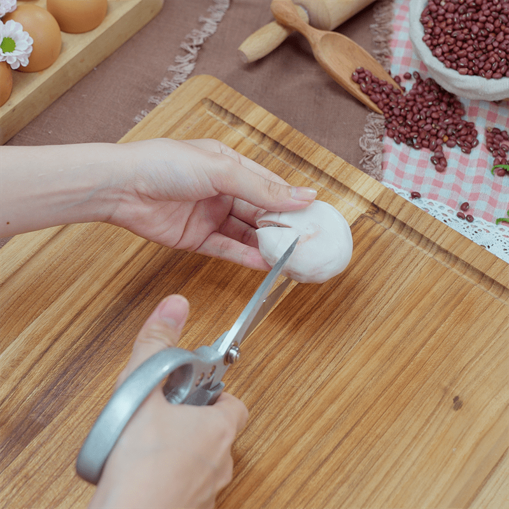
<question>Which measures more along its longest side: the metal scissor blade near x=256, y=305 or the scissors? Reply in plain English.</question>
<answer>Of the metal scissor blade near x=256, y=305 and the scissors, the bigger one in real life is the scissors.</answer>
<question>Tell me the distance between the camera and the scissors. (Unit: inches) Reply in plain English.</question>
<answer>The depth of the scissors is 17.9 in.</answer>
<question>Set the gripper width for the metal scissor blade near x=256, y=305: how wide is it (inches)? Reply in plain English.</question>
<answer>The real width of the metal scissor blade near x=256, y=305 is roughly 0.5 in.</answer>
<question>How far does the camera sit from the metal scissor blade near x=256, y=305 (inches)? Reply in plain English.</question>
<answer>The picture puts the metal scissor blade near x=256, y=305 at a depth of 19.6 in.</answer>
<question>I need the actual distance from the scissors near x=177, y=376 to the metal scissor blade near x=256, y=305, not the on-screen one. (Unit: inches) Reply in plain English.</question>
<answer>Straight-line distance, the scissors near x=177, y=376 to the metal scissor blade near x=256, y=305: 2.9 in.</answer>
